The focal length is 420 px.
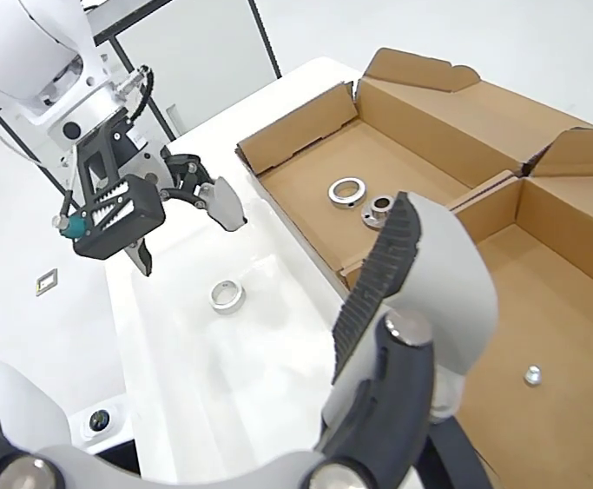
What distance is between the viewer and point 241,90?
1.137 meters

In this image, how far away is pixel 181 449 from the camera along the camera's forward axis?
449 millimetres

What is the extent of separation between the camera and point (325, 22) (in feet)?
8.179

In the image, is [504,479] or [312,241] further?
[312,241]

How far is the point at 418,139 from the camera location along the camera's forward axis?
628 mm

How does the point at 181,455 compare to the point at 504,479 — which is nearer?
the point at 504,479

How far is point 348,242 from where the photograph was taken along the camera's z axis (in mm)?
570

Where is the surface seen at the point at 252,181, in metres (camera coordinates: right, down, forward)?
(-0.080, -0.101, 0.686)

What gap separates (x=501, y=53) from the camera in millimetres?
1866

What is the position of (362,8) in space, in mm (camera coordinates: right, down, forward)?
(374, -1368, 2467)

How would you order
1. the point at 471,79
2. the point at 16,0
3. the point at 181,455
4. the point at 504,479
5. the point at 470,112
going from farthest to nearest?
1. the point at 471,79
2. the point at 470,112
3. the point at 181,455
4. the point at 504,479
5. the point at 16,0

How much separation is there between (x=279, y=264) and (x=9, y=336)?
1497 millimetres

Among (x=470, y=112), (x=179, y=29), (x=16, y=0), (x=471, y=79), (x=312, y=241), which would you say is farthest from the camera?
(x=179, y=29)

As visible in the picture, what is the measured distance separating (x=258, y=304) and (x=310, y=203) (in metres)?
0.174

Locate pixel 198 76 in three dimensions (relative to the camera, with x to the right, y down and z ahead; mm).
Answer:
(-263, -439, 1050)

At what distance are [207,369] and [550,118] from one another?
0.638 meters

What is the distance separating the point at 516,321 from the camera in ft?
1.518

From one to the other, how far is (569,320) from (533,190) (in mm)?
131

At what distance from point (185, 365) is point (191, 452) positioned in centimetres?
10.3

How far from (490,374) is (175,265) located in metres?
0.416

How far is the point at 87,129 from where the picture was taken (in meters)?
0.303

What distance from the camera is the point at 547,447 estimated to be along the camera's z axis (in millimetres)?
390

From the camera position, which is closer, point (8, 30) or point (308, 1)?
point (8, 30)
